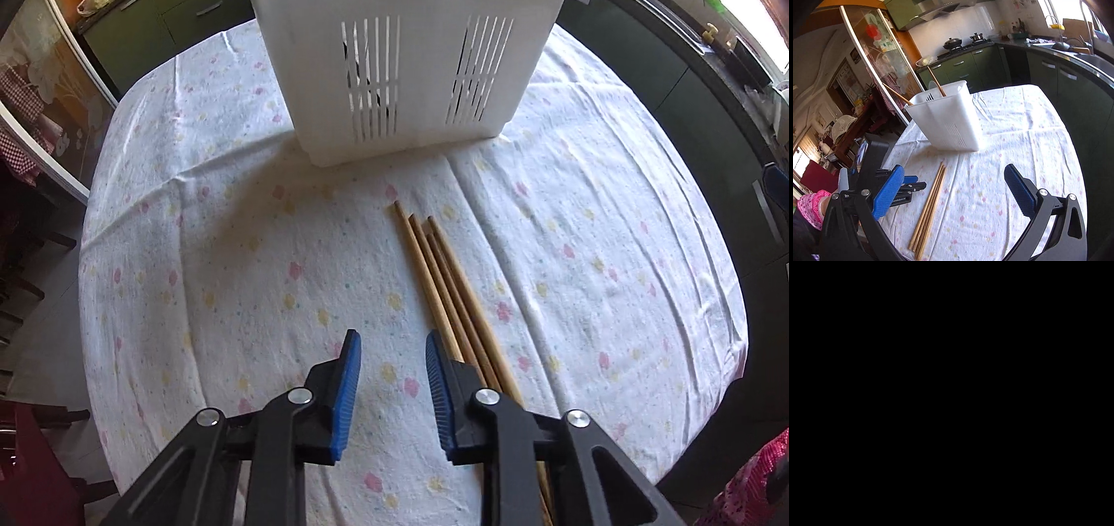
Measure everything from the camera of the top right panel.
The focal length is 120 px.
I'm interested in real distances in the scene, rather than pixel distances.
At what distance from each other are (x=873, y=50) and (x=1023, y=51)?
1478 mm

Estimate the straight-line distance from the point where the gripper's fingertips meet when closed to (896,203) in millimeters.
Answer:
120

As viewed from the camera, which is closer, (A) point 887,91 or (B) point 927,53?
(A) point 887,91

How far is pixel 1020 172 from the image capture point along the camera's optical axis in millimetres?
210

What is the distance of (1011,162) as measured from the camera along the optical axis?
0.238 metres

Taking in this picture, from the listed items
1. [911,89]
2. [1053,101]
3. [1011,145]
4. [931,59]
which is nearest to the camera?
[1011,145]

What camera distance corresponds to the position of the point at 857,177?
12.8 cm

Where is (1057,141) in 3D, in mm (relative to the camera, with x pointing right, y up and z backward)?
(244, -21, -208)

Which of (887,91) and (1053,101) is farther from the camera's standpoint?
(887,91)

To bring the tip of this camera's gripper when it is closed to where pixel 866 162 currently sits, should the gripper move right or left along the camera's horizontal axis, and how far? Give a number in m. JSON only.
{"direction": "left", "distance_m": 0.120}

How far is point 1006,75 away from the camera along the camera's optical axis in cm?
168.6

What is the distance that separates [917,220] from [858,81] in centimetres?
354.4

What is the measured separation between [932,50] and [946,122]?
2293 mm

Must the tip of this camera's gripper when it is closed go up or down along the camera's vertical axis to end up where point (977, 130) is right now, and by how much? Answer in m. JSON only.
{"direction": "up", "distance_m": 0.041}

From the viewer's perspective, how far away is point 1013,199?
0.590ft

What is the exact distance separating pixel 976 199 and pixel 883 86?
121.2 centimetres

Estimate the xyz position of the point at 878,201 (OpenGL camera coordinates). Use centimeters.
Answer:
(-4.9, -4.6, -6.2)

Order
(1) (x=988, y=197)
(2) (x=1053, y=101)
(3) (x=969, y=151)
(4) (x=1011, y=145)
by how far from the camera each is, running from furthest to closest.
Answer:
(2) (x=1053, y=101), (3) (x=969, y=151), (4) (x=1011, y=145), (1) (x=988, y=197)

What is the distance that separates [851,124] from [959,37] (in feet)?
7.693

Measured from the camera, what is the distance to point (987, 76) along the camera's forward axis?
1740 mm

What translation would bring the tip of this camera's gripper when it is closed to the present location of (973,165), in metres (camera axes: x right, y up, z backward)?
(0.047, -0.038, -0.144)

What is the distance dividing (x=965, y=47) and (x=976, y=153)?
1929mm

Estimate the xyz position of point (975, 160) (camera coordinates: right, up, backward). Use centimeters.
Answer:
(5.3, -6.4, -28.0)

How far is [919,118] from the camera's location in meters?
0.269

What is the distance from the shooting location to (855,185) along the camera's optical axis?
0.121m

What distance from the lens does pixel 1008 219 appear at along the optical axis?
0.518 ft
